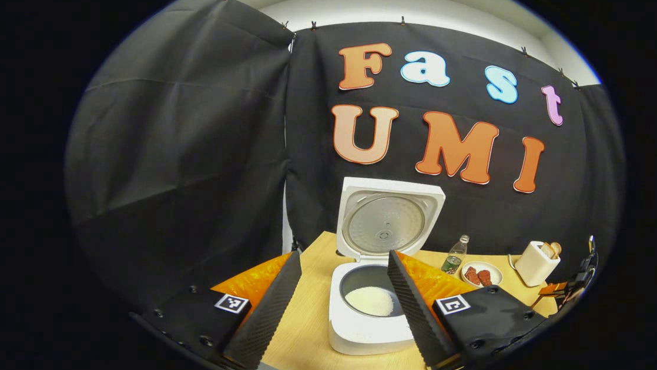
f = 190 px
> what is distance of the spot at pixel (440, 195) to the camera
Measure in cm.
Depth: 34.3cm.
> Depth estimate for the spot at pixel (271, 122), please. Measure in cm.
The depth is 88.0cm.
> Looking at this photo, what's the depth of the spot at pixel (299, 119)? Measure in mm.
Looks like 944mm.
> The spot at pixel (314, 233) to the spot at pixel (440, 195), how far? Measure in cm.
It comes to 92.9cm.
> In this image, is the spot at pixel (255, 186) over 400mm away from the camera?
Yes.
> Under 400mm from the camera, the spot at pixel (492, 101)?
No.
